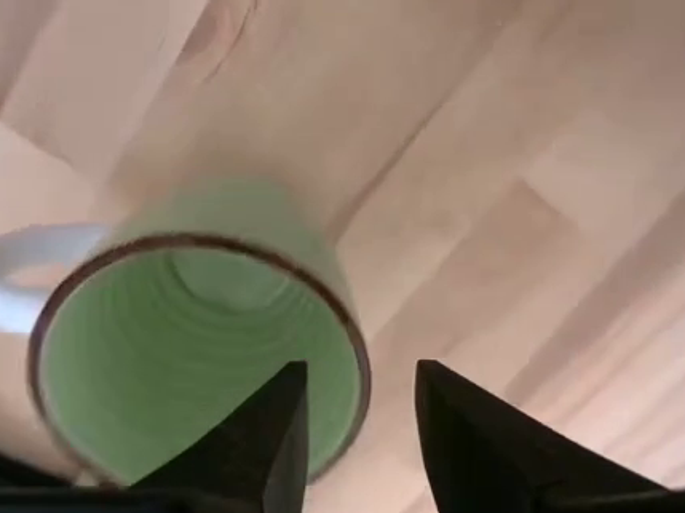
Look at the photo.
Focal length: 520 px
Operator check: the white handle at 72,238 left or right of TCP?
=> left
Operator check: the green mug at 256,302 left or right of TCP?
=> left
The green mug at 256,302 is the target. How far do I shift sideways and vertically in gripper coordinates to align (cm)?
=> left by 3.7 cm, down by 2.5 cm
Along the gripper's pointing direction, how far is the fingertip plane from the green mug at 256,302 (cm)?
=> 10.8 cm
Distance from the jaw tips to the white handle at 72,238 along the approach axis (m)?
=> 0.111 m
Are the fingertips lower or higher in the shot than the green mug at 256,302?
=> lower
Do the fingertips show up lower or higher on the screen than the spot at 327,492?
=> higher
